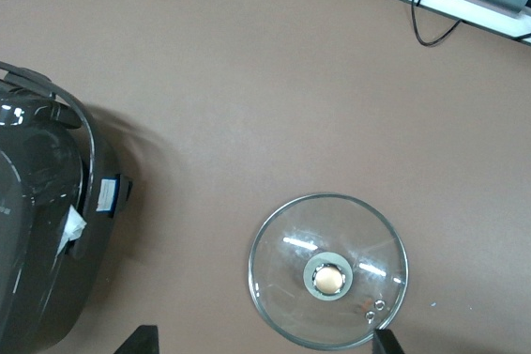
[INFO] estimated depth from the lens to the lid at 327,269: 19.6 inches
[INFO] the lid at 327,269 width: 9.5 inches
